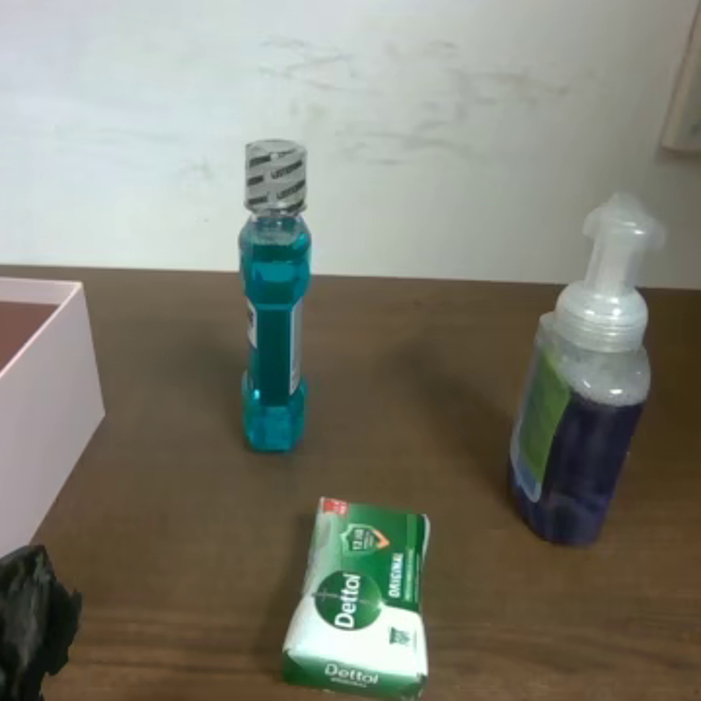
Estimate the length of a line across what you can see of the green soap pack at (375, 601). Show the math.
Real size: about 4.9 cm
Edges: (303, 589), (420, 609)
Size in pixels = sqrt((420 - 303)^2 + (609 - 589)^2) = 119 px
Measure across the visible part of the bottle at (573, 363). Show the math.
Real size: about 5.5 cm
Edges: (533, 354), (649, 382)
Size in pixels = sqrt((649 - 533)^2 + (382 - 354)^2) = 119 px
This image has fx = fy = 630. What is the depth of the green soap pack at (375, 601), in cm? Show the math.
Depth = focal length * real size / size in pixels = 630 * 4.9 / 119 = 25.9 cm
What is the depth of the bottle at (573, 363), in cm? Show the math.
Depth = focal length * real size / size in pixels = 630 * 5.5 / 119 = 29.1 cm
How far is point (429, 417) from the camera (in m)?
0.431
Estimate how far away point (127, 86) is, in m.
0.533
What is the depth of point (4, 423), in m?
0.279
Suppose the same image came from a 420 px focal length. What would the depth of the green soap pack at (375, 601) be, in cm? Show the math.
Depth = focal length * real size / size in pixels = 420 * 4.9 / 119 = 17.3 cm
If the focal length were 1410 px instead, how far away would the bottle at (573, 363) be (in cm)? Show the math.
Depth = focal length * real size / size in pixels = 1410 * 5.5 / 119 = 65.2 cm
